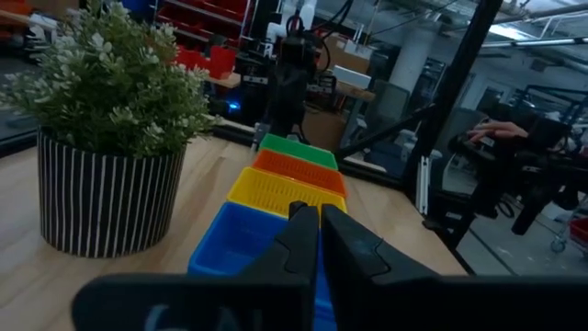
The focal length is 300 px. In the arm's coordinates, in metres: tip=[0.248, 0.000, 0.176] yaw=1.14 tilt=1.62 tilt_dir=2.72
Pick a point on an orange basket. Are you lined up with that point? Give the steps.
Orange basket: at (292, 168)
Spot straight below the gripper: below the image
Offset right in the image ≈ 0.014 m
Offset up in the image ≈ 0.391 m
Image right, in the arm's axes = (cos(yaw), sin(yaw)) = (cos(1.14), sin(1.14)) = (0.418, 0.909)
Image up, in the arm's axes = (-sin(yaw), cos(yaw)) = (-0.909, 0.418)
Move = offset right × image right + offset up × image up = 0.014 × (0.418, 0.909) + 0.391 × (-0.909, 0.418) = (-0.350, 0.176) m
New position = tip + move = (0.248, 0.000) + (-0.350, 0.176) = (-0.102, 0.176) m
Length of the move = √((-0.350)² + 0.176²) = 0.392 m
Lined up (within 0.02 m)? 0.392 ≥ 0.02, so no
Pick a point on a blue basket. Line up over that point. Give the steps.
Blue basket: at (237, 239)
Spot straight below the gripper: below the image
Offset right in the image ≈ -0.035 m
Offset up in the image ≈ 0.169 m
Image right, in the arm's axes = (cos(yaw), sin(yaw)) = (cos(1.14), sin(1.14)) = (0.418, 0.909)
Image up, in the arm's axes = (-sin(yaw), cos(yaw)) = (-0.909, 0.418)
Move = offset right × image right + offset up × image up = -0.035 × (0.418, 0.909) + 0.169 × (-0.909, 0.418) = (-0.168, 0.039) m
New position = tip + move = (0.248, 0.000) + (-0.168, 0.039) = (0.080, 0.039) m
Length of the move = √((-0.168)² + 0.039²) = 0.172 m
Lined up before moving (within 0.02 m)? 0.172 ≥ 0.02, so no
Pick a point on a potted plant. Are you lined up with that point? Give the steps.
Potted plant: at (115, 100)
Spot straight below the gripper: below the image
Offset right in the image ≈ -0.166 m
Offset up in the image ≈ 0.158 m
Image right, in the arm's axes = (cos(yaw), sin(yaw)) = (cos(1.14), sin(1.14)) = (0.418, 0.909)
Image up, in the arm's axes = (-sin(yaw), cos(yaw)) = (-0.909, 0.418)
Move = offset right × image right + offset up × image up = -0.166 × (0.418, 0.909) + 0.158 × (-0.909, 0.418) = (-0.213, -0.085) m
New position = tip + move = (0.248, 0.000) + (-0.213, -0.085) = (0.035, -0.085) m
Length of the move = √((-0.213)² + (-0.085)²) = 0.229 m
Lined up (within 0.02 m)? 0.229 ≥ 0.02, so no
